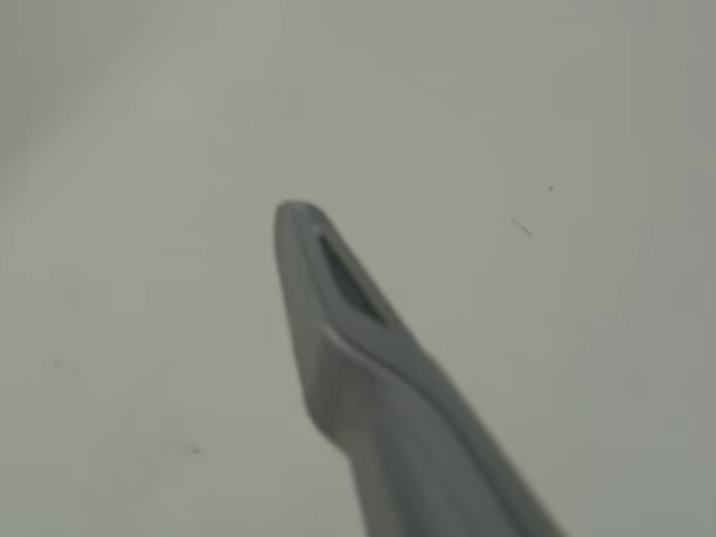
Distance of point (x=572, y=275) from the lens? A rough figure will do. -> About 0.64 metres
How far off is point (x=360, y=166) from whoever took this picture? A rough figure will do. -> About 0.63 metres
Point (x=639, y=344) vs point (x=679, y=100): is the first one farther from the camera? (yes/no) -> No
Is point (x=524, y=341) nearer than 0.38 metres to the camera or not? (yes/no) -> No
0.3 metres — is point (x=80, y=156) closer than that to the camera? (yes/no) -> No
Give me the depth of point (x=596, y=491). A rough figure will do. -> About 0.55 metres
